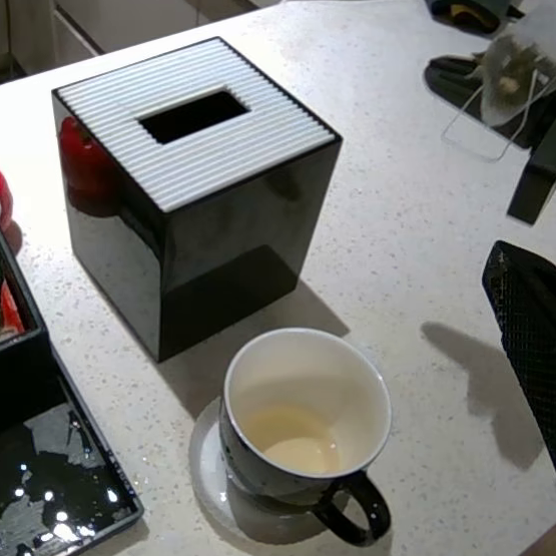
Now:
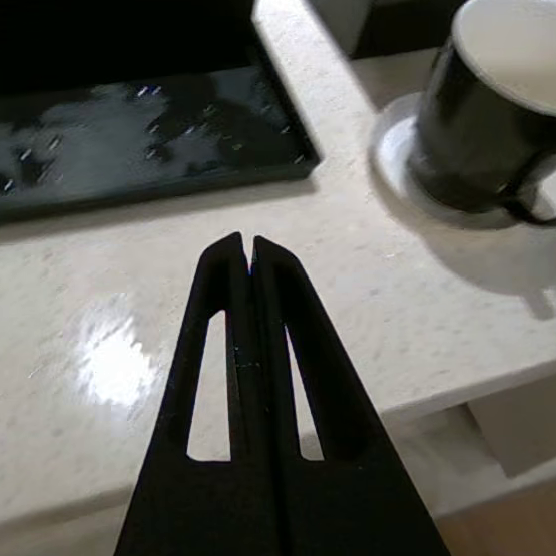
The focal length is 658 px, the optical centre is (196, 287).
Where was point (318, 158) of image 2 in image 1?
[140, 508]
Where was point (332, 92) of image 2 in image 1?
[146, 405]
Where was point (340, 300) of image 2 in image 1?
out of view
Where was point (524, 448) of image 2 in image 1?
hidden
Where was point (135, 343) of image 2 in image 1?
out of view
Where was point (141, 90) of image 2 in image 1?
out of view
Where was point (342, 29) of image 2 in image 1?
[142, 338]
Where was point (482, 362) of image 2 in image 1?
out of view
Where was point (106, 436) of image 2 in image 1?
out of view
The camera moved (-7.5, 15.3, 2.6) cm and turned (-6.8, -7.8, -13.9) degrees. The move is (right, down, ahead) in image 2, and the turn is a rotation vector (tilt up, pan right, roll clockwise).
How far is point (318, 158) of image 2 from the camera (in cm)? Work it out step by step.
In image 1: (140, 508)
Lens distortion: small
With the camera's turn undone = (140, 508) rotated by (6.8, 7.8, 13.9) degrees = (189, 415)
Disparity in y = 415 − 158 = 257 px
Pixels from centre = 415 − 287 = 128 px
Depth = (focal length × move down − pixels from centre × move ahead) / disparity = (658 × 15.3 − 128 × 2.6) / 257 = (10067.4 − 332.8) / 257 = 9734.6 / 257 = 37.9 cm
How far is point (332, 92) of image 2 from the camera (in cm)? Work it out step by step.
In image 1: (146, 405)
Lens distortion: small
With the camera's turn undone = (146, 405) rotated by (6.8, 7.8, 13.9) degrees = (218, 322)
Disparity in y = 322 − 92 = 230 px
Pixels from centre = 322 − 287 = 35 px
Depth = (focal length × move down − pixels from centre × move ahead) / disparity = (658 × 15.3 − 35 × 2.6) / 230 = (10067.4 − 91) / 230 = 9976.4 / 230 = 43.4 cm
